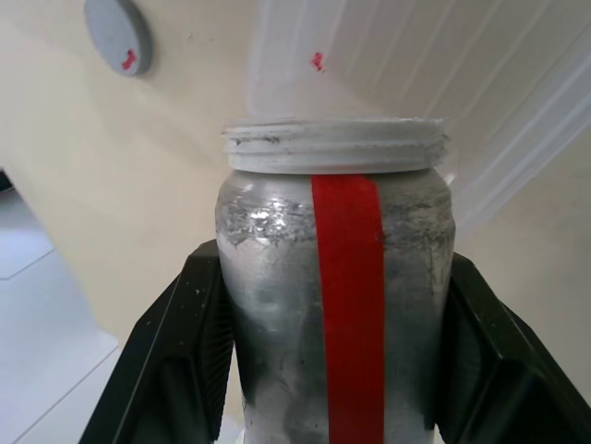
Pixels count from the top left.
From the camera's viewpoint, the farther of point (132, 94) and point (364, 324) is point (132, 94).
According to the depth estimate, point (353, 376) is 6.3cm from the camera.
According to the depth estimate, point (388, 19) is 14.9cm from the camera.
